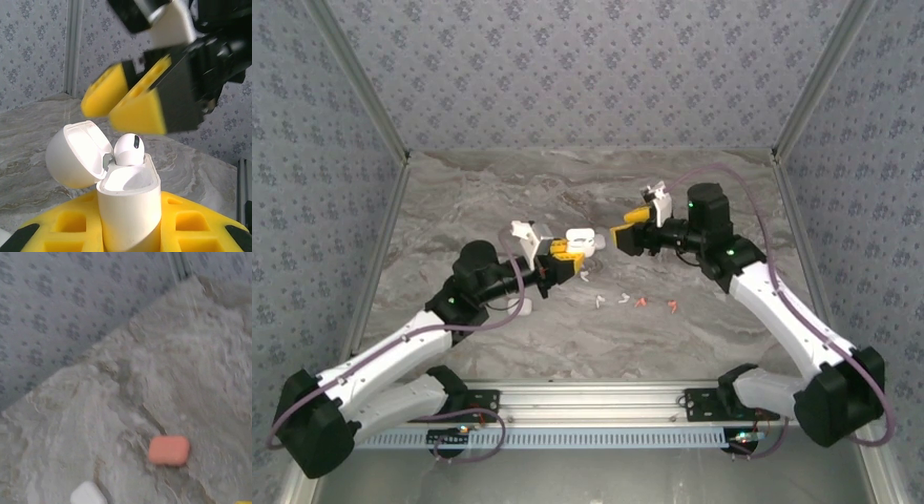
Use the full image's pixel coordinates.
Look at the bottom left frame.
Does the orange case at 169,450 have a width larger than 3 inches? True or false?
false

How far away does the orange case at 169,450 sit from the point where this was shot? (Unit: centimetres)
about 41.6 centimetres

